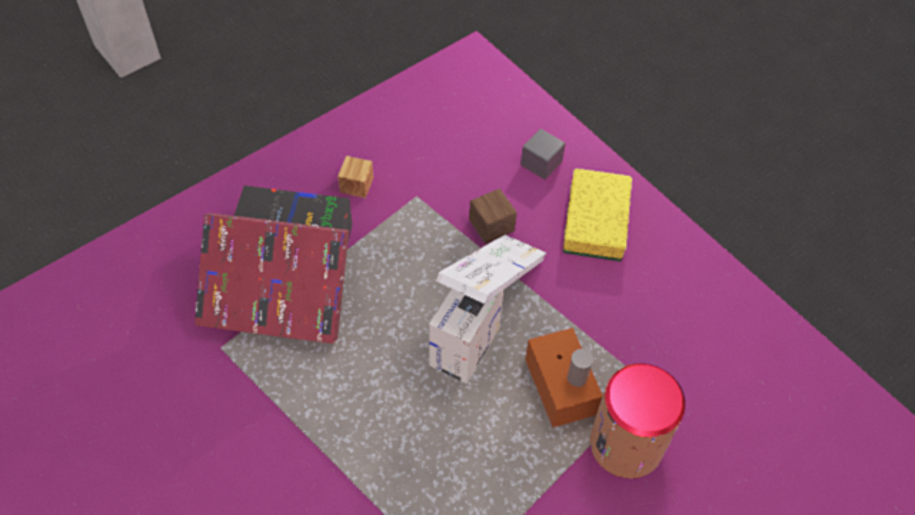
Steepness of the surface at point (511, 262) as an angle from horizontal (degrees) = 40
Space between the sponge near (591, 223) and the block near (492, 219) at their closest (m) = 0.058
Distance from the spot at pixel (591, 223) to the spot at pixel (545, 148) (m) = 0.115
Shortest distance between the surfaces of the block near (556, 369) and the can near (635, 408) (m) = 0.005
